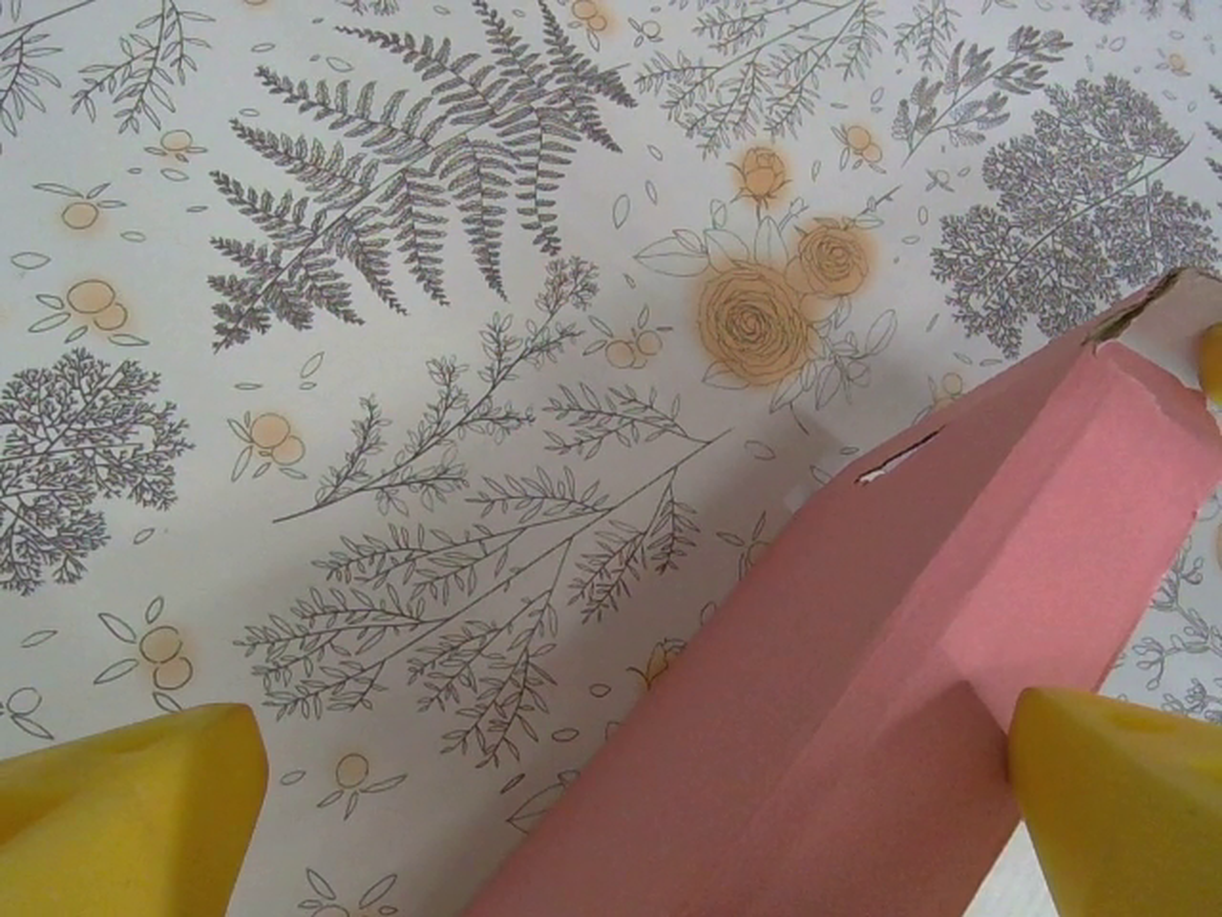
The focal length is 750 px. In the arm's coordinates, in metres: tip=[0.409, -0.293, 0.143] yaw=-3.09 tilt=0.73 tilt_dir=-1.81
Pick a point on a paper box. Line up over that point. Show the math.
Paper box: at (812, 765)
Where the gripper would land: (520, 685)
Error right in the picture ≈ 0.021 m
Error up in the picture ≈ -0.003 m
Picture right, in the arm's axes = (cos(yaw), sin(yaw)) = (cos(-3.09), sin(-3.09)) = (-0.999, -0.052)
Picture up, in the arm's axes = (-sin(yaw), cos(yaw)) = (0.052, -0.999)
Move = error right · picture right + error up · picture up = 0.021 · (-0.999, -0.052) + (-0.003) · (0.052, -0.999) = (-0.021, 0.002) m
Target = tip + move = (0.409, -0.293) + (-0.021, 0.002) = (0.388, -0.291) m
Distance to move = √((-0.021)² + 0.002²) = 0.021 m
Already lined up (within 0.02 m)? 0.021 ≥ 0.02, so no
